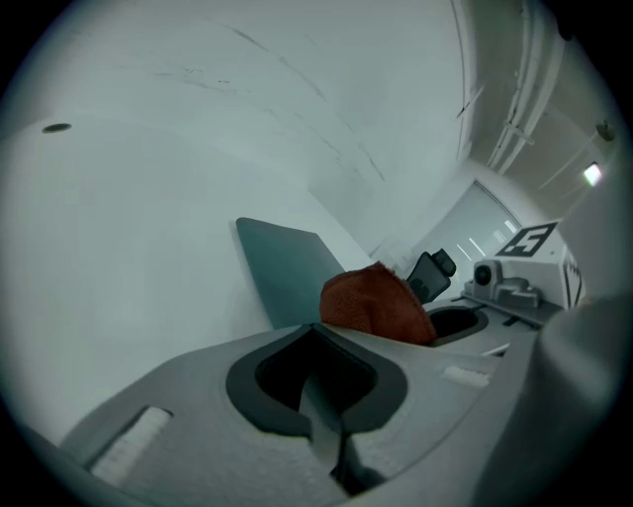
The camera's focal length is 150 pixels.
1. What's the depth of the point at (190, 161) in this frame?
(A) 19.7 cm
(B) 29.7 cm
(A) 19.7 cm
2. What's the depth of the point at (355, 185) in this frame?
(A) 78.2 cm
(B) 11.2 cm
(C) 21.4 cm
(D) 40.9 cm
(A) 78.2 cm
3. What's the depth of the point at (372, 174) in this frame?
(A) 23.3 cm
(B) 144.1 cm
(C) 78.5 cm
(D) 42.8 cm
(C) 78.5 cm
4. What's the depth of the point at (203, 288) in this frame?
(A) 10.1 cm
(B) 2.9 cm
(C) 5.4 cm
(A) 10.1 cm
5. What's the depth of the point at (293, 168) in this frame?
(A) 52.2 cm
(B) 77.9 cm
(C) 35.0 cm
(A) 52.2 cm
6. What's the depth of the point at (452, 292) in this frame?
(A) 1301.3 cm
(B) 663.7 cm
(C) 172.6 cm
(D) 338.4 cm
(C) 172.6 cm
